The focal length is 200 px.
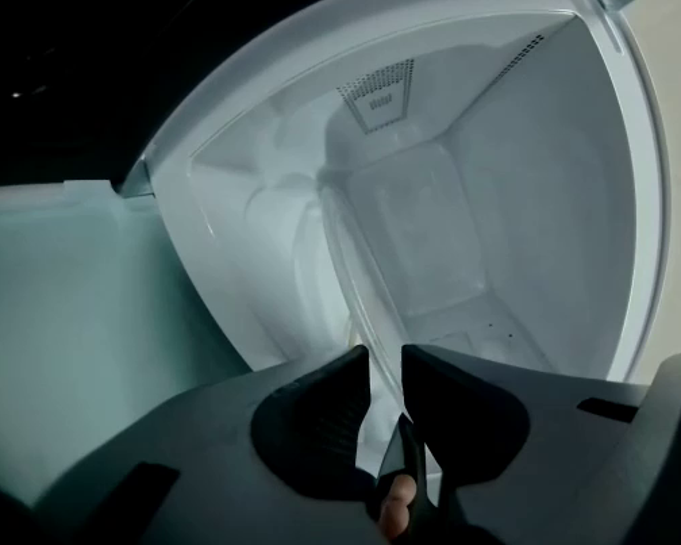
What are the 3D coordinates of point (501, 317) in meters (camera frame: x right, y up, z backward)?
(0.241, -0.076, -0.252)

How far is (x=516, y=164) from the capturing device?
126 millimetres

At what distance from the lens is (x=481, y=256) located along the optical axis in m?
0.287

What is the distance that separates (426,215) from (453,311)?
176mm

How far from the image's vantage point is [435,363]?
0.073 meters

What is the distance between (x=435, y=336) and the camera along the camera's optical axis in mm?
310

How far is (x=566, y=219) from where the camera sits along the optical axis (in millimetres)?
93

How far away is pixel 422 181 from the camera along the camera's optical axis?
0.899 ft

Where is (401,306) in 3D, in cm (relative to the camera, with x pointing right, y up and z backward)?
(11.3, -6.5, -36.9)

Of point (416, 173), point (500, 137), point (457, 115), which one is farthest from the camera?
point (416, 173)

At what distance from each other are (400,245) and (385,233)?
32 mm

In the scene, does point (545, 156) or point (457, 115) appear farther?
point (457, 115)

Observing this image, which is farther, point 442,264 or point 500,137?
point 442,264

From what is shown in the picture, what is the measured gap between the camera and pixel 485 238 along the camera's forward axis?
0.253m

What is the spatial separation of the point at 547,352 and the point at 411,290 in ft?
0.758

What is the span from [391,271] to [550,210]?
0.257m

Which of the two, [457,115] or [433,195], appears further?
[433,195]

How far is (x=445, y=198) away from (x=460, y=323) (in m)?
0.208

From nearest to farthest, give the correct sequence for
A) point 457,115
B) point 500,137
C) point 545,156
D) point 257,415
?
point 257,415, point 545,156, point 500,137, point 457,115

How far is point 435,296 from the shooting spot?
1.126 ft

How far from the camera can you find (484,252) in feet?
0.894

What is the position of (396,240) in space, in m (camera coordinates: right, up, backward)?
(0.091, 0.053, -0.322)

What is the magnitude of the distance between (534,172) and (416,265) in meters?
0.235
